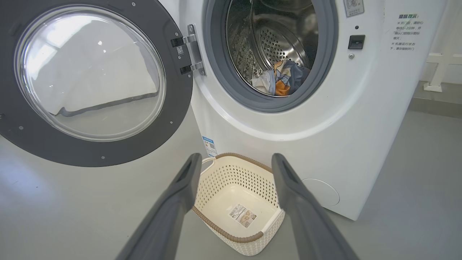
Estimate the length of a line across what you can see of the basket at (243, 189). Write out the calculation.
Real size ≈ 22.4 cm
Opposite edges: (214, 232), (261, 164)
Size in pixels = √((261 - 214)² + (232 - 164)²) = 83 px
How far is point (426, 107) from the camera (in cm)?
79.2
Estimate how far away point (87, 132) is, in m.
0.388
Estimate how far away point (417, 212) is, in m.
0.451
